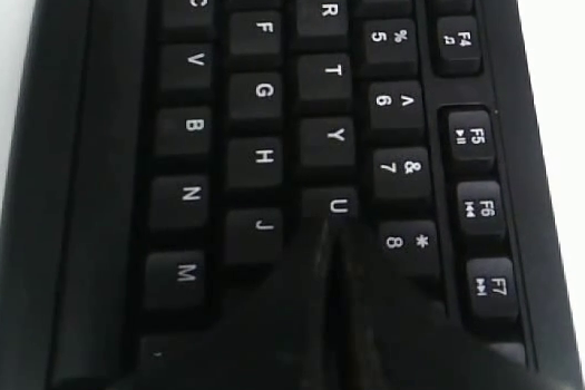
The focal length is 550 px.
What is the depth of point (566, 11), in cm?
18.2
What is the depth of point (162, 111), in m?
0.149
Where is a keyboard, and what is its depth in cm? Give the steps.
Position in the image: (257, 60)
Edges: (12, 154), (540, 154)
Size in pixels = 540 - 12 = 528 px
Real size ≈ 14.3 cm
Distance from the camera = focal length * real size / size in pixels = 550 * 14.3 / 528 = 14.9 cm
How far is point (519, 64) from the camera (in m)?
0.156
